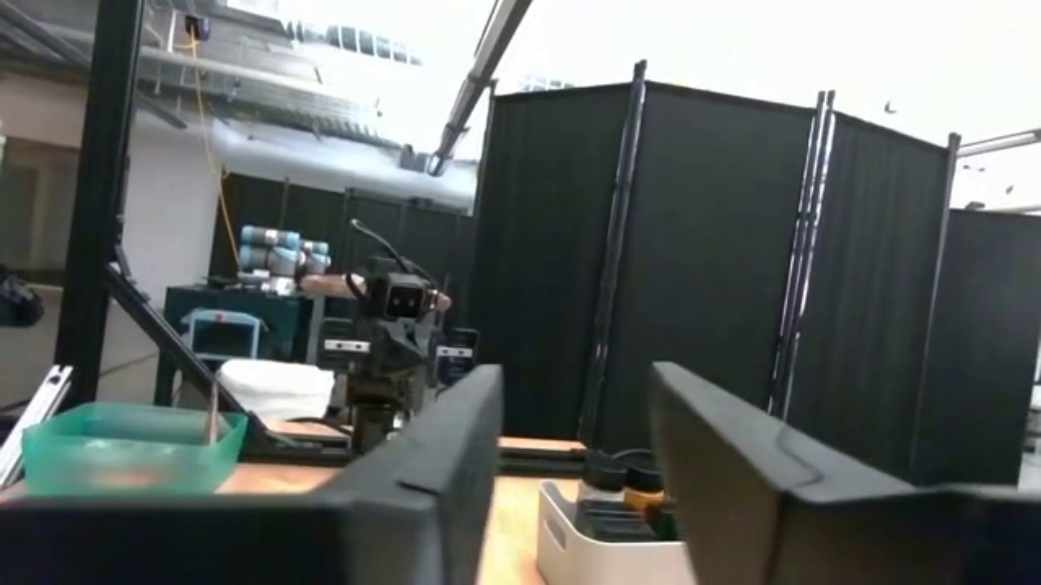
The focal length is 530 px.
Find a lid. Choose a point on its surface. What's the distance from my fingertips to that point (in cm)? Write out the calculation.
Where the fingertips would meet: at (576, 385), depth ≈ 10.9 cm
Lid: at (605, 472), depth ≈ 54.6 cm
Ahead = object depth − fingertip depth = 54.6 − 10.9 = 43.7 cm
Right of the fingertips ≈ 7.3 cm
Down from the fingertips ≈ 16.5 cm
Distance = √(ahead² + right² + down²) = √(43.7² + 7.3² + 16.5²) = 47.3 cm
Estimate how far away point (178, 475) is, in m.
0.558
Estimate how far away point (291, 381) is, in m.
2.279
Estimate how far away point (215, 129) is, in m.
4.630
